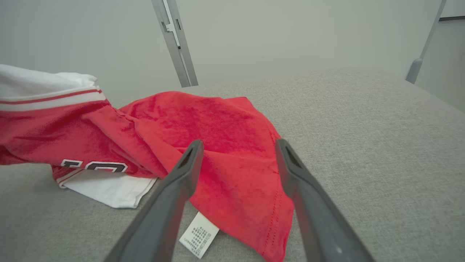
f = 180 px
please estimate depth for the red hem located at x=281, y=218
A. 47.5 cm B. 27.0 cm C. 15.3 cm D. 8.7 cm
C
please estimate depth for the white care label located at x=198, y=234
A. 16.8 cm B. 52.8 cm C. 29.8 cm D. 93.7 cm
A
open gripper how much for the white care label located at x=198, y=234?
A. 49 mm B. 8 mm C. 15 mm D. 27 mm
D
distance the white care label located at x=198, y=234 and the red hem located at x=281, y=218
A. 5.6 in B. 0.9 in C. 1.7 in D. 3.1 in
D
